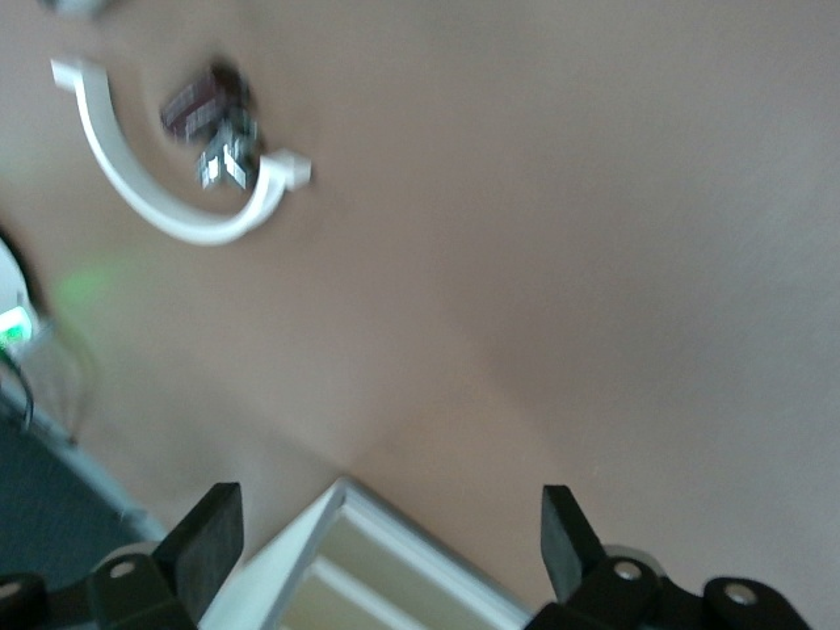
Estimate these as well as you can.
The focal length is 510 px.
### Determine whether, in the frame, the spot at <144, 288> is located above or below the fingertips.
Above

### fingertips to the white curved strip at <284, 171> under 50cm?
Yes

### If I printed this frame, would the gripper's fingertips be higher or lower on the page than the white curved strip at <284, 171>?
Lower

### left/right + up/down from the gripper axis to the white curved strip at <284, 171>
8.4cm left, then 14.6cm up

